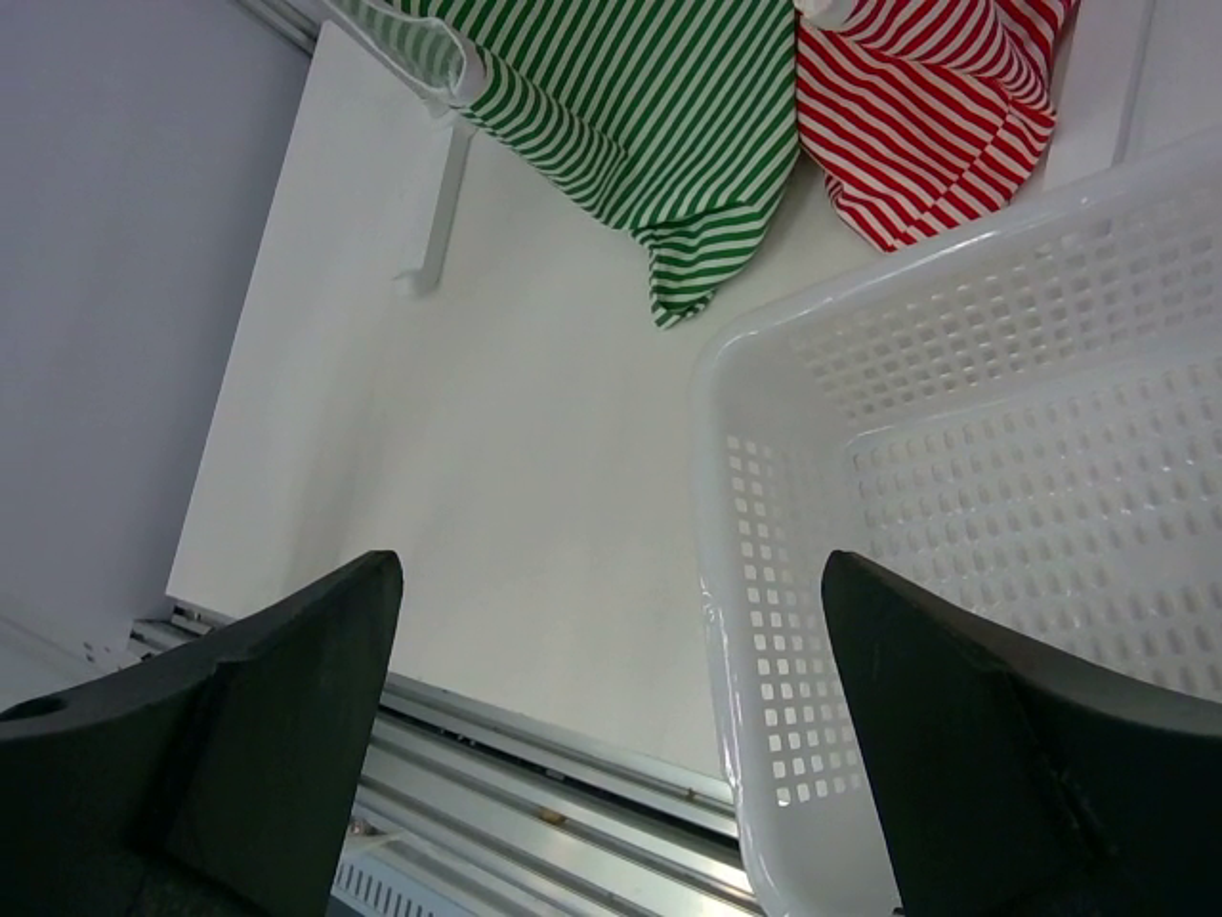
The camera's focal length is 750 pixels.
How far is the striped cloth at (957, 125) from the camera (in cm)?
37.5
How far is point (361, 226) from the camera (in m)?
0.743
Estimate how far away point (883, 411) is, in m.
0.388
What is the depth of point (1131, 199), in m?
0.269
